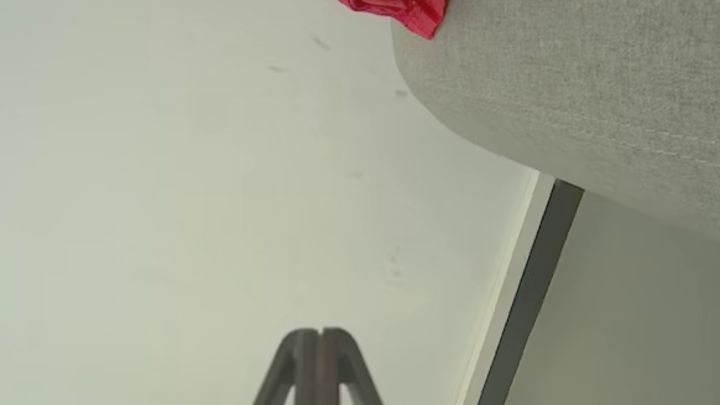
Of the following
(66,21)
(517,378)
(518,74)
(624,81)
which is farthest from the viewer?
(517,378)

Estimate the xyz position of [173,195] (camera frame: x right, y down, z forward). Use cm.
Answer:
(-19.5, -0.7, 63.6)

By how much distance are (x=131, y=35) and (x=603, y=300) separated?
22.14 inches

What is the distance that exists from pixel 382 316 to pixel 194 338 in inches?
8.95

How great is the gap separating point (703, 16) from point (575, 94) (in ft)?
0.235

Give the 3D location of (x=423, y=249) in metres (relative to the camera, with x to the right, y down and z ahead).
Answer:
(0.075, 0.056, 0.716)

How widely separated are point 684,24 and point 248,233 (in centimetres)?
52.3

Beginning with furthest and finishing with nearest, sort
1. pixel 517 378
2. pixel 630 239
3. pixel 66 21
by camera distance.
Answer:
pixel 517 378, pixel 630 239, pixel 66 21

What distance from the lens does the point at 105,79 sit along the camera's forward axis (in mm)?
597

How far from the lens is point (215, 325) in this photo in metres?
0.683

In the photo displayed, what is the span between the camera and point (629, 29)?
223 mm

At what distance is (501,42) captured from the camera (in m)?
0.310

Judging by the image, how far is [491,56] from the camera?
32.4 cm

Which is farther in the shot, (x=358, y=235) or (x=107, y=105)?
(x=358, y=235)

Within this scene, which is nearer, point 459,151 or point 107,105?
point 107,105

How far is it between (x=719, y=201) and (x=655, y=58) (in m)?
0.054

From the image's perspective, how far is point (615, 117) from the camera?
24.3 cm

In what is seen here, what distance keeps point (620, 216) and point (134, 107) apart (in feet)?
1.711

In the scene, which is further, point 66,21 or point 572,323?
point 572,323

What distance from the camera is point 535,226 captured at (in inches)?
28.43

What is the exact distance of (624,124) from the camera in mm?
239

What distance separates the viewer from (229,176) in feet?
2.116

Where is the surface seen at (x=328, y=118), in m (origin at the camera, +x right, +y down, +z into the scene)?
(-0.034, -0.085, 0.653)
